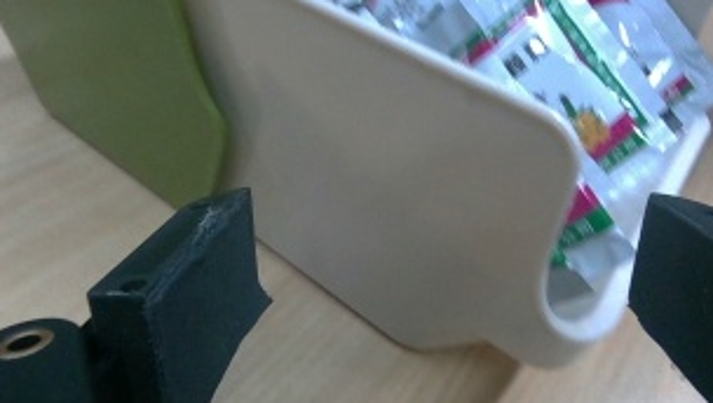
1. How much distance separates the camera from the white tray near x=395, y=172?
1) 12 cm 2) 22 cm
1
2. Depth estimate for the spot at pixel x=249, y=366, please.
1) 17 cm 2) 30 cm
1
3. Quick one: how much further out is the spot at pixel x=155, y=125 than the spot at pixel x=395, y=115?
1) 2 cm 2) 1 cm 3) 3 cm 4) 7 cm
4
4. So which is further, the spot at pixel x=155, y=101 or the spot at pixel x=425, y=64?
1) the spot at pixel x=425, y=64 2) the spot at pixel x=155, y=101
2
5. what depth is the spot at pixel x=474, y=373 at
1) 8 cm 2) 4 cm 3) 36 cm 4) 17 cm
4
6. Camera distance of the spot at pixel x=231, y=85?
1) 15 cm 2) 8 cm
1
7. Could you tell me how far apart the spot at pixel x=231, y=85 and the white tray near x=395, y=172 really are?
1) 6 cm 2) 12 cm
1
